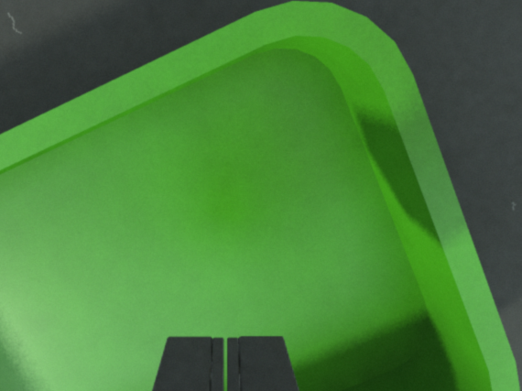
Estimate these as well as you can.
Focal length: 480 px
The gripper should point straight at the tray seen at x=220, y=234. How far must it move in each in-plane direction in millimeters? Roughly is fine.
Left 2 mm and up 11 mm.
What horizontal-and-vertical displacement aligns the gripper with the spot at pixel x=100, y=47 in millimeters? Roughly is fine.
Left 36 mm and up 66 mm.
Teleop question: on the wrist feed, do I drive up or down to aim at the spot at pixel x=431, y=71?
Up.
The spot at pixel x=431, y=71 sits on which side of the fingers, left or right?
Right.
